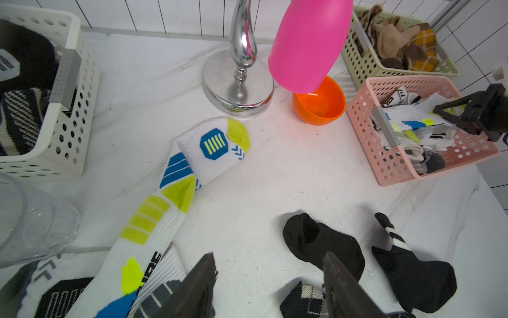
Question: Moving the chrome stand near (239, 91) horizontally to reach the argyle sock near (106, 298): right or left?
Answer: Left.

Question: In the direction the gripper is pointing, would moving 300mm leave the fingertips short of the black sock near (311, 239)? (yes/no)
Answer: No.

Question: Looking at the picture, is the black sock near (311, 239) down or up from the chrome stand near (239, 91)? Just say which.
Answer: Down.

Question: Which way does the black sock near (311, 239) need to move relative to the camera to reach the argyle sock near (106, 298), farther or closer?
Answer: Closer.

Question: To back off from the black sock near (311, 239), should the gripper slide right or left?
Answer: Left.

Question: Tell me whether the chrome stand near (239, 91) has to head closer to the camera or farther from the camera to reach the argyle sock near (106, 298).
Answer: Closer.

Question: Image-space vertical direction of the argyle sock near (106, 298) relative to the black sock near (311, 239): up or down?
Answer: Down.

